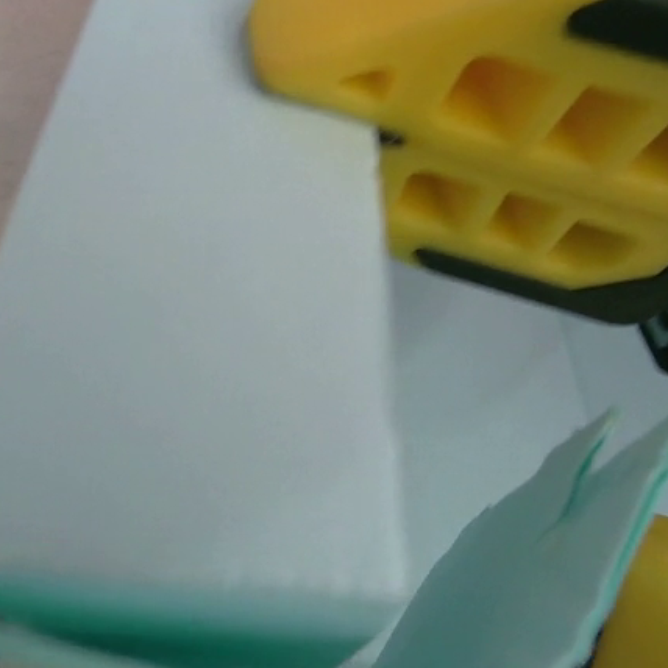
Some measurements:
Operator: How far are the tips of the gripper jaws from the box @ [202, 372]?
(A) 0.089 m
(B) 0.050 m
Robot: (B) 0.050 m
